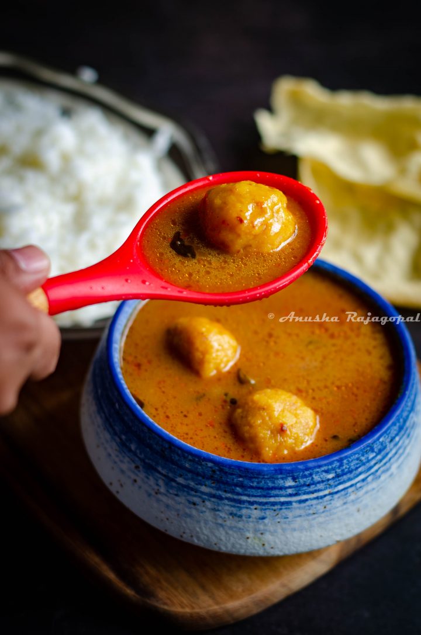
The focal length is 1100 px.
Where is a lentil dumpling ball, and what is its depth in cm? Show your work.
Position in the image: (246, 218)
Endpoints: (199, 211), (294, 224)
Size in pixels = √((294 - 199)² + (224 - 211)²) = 96 px
True size ≈ 4.0 cm
Distance from the camera = focal length × true size / size in pixels = 1100 × 4.0 / 96 = 45.8 cm
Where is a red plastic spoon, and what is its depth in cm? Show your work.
Position in the image: (150, 283)
Endpoints: (33, 304), (323, 212)
Size in pixels = √((323 - 33)² + (304 - 212)²) = 304 px
True size ≈ 12.1 cm
Distance from the camera = focal length × true size / size in pixels = 1100 × 12.1 / 304 = 43.8 cm
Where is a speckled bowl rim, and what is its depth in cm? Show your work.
Position in the image: (294, 465)
Endpoints: (126, 403), (414, 365)
Size in pixels = √((414 - 126)² + (403 - 365)²) = 290 px
True size ≈ 12.1 cm
Distance from the camera = focal length × true size / size in pixels = 1100 × 12.1 / 290 = 45.9 cm
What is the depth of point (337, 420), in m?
0.468
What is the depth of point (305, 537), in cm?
45.3
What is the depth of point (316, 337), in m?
0.505
